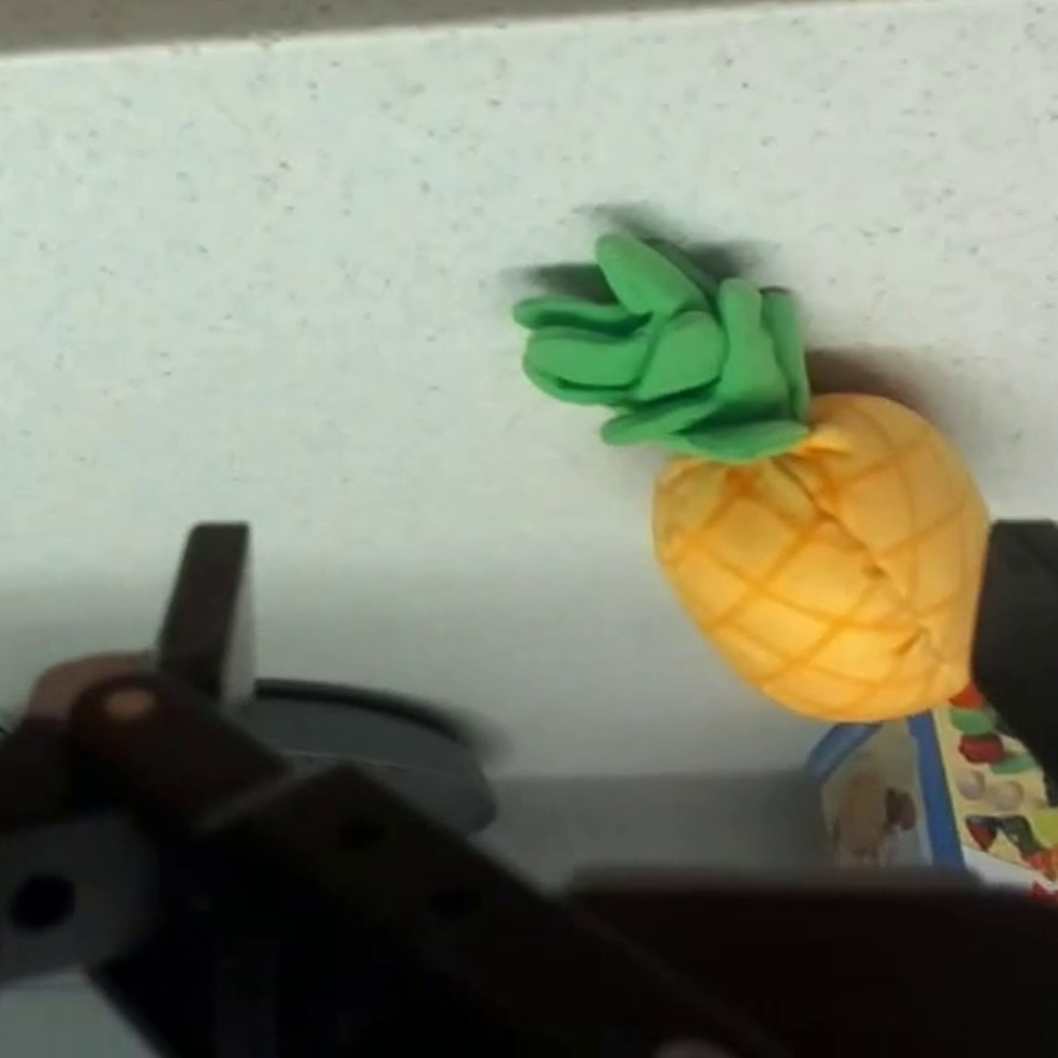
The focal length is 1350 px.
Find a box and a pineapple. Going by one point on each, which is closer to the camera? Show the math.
Box: at (937, 794), depth ≈ 53.3 cm
Pineapple: at (823, 522), depth ≈ 32.8 cm
Compare the depths: 32.8 < 53.3
Answer: pineapple
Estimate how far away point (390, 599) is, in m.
0.507
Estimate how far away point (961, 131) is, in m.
0.275
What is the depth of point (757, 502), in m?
0.334
